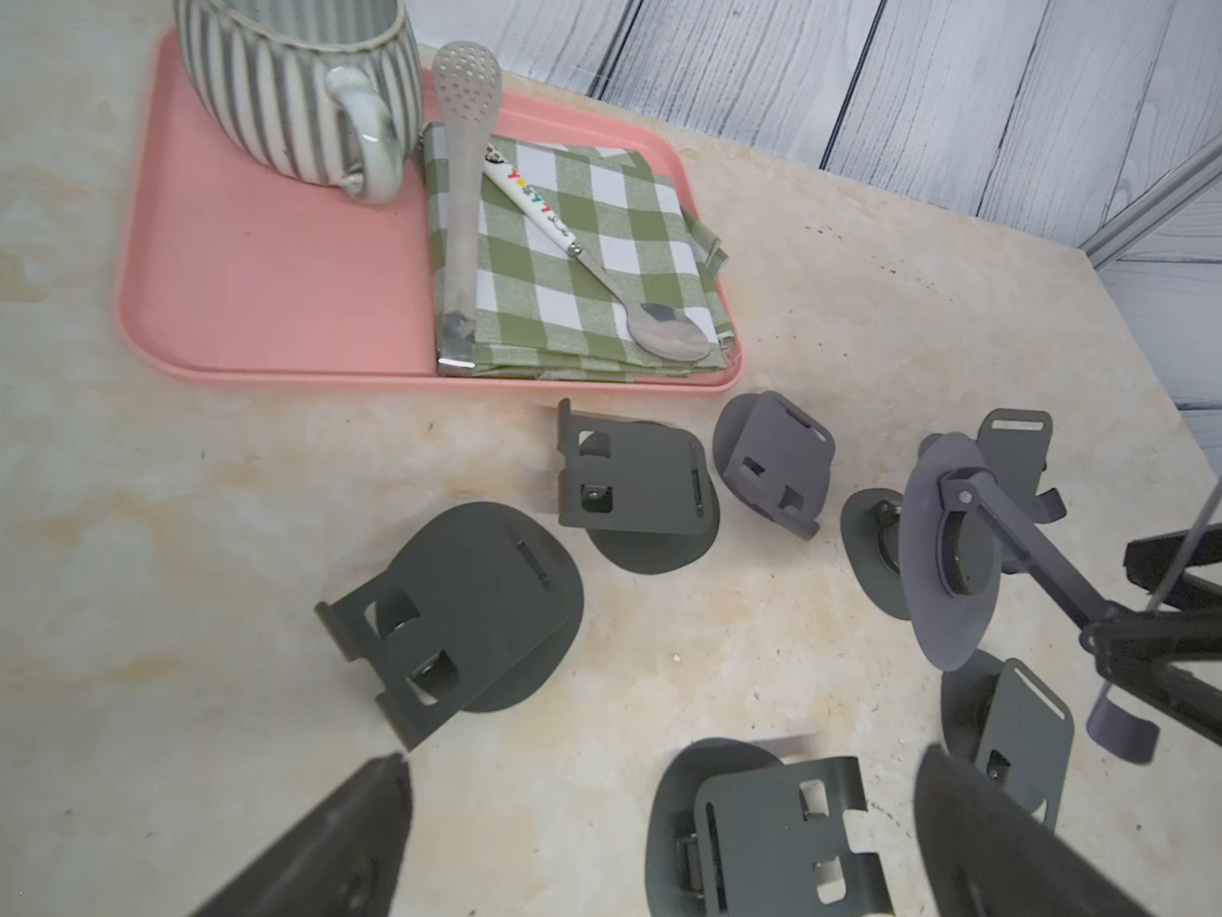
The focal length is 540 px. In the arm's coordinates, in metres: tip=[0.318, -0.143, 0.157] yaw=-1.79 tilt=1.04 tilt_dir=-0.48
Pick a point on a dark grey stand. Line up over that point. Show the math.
Dark grey stand: at (741, 843)
Going straight down, the gripper lands at: (502, 788)
Offset right in the picture ≈ 0.093 m
Offset up in the picture ≈ -0.018 m
Picture right, in the arm's axes = (cos(yaw), sin(yaw)) = (cos(-1.79), sin(-1.79)) = (-0.217, -0.976)
Picture up, in the arm's axes = (-sin(yaw), cos(yaw)) = (0.976, -0.217)
Move = offset right × picture right + offset up × picture up = 0.093 × (-0.217, -0.976) + (-0.018) × (0.976, -0.217) = (-0.038, -0.087) m
New position = tip + move = (0.318, -0.143) + (-0.038, -0.087) = (0.280, -0.230) m
Length of the move = √((-0.038)² + (-0.087)²) = 0.095 m
Lined up to begin with (within 0.02 m)? 0.095 ≥ 0.02, so no
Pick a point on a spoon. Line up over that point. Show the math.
Spoon: at (666, 331)
Going straight down, the gripper lands at: (502, 788)
Offset right in the picture ≈ 0.062 m
Offset up in the picture ≈ 0.219 m
Picture right, in the arm's axes = (cos(yaw), sin(yaw)) = (cos(-1.79), sin(-1.79)) = (-0.217, -0.976)
Picture up, in the arm's axes = (-sin(yaw), cos(yaw)) = (0.976, -0.217)
Move = offset right × picture right + offset up × picture up = 0.062 × (-0.217, -0.976) + 0.219 × (0.976, -0.217) = (0.200, -0.108) m
New position = tip + move = (0.318, -0.143) + (0.200, -0.108) = (0.518, -0.251) m
Length of the move = √(0.200² + (-0.108)²) = 0.227 m
Lined up to begin with (within 0.02 m)? 0.227 ≥ 0.02, so no
